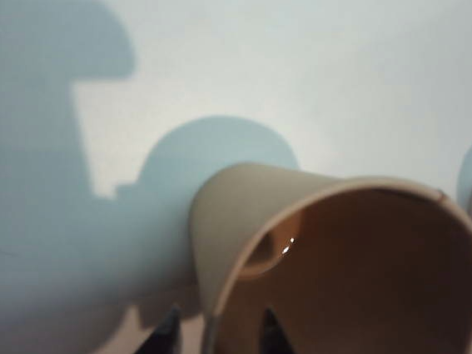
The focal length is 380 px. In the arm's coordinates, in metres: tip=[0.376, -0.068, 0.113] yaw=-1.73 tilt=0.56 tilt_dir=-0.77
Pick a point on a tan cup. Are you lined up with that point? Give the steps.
Tan cup: at (365, 266)
Spot straight below the gripper: (178, 246)
Error right in the image: about 0.061 m
Error up in the image: about 0.002 m
Image right, in the arm's axes = (cos(yaw), sin(yaw)) = (cos(-1.73), sin(-1.73)) = (-0.159, -0.987)
Image up, in the arm's axes = (-sin(yaw), cos(yaw)) = (0.987, -0.159)
Move = error right * image right + error up * image up = 0.061 * (-0.159, -0.987) + 0.002 * (0.987, -0.159) = (-0.008, -0.061) m
New position = tip + move = (0.376, -0.068) + (-0.008, -0.061) = (0.368, -0.129) m
Length of the move = sqrt((-0.008)^2 + (-0.061)^2) = 0.062 m
Lined up (within 0.02 m)? 0.062 >= 0.02, so no
